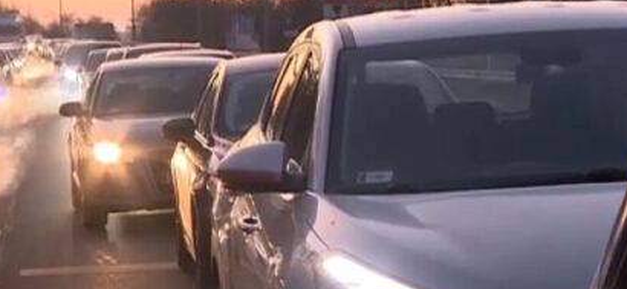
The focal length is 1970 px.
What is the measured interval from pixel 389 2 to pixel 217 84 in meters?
39.5

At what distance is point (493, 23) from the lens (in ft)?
23.9

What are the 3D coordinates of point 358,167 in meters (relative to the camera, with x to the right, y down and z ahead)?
(0.15, 0.08, 6.66)

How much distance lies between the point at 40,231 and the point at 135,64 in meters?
2.47

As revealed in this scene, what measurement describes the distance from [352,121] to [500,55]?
655 millimetres

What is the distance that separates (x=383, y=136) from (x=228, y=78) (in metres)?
7.75

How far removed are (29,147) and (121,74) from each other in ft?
43.1

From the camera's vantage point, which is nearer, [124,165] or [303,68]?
[303,68]

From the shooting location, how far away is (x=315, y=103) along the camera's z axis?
7017mm

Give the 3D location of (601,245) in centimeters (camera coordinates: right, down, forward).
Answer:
(81, 28, 554)

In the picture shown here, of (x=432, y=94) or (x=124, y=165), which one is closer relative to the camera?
(x=432, y=94)

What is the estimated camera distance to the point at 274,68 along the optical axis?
14740 millimetres

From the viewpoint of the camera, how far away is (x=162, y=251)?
15.5 meters

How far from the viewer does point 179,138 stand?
13.5 metres

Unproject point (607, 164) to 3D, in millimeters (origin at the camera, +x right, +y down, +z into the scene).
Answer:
(993, 67, 6670)

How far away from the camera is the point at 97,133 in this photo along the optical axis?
1722 cm

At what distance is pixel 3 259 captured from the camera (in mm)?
15070

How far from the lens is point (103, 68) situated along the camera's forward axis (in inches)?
749

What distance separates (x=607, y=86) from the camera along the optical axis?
6.95m

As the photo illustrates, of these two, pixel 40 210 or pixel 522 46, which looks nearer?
pixel 522 46

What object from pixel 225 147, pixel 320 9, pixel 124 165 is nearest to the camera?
pixel 225 147

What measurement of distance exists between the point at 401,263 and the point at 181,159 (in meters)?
8.47

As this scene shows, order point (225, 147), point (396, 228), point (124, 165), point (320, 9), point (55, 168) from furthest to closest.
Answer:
point (320, 9), point (55, 168), point (124, 165), point (225, 147), point (396, 228)
